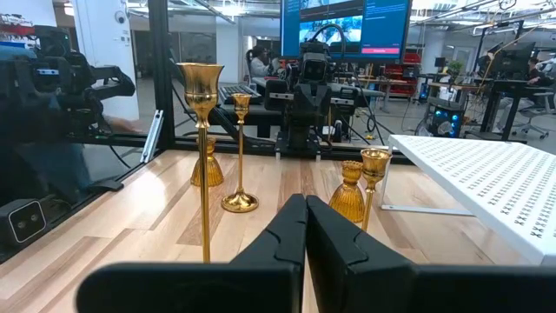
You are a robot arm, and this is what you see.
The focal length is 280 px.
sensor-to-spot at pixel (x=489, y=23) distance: 357.0 centimetres
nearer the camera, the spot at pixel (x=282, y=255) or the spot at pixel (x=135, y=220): the spot at pixel (x=282, y=255)
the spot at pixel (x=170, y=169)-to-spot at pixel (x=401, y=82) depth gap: 335.8 centimetres
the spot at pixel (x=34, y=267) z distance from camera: 33.1 centimetres
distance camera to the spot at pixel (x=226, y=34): 369.8 centimetres
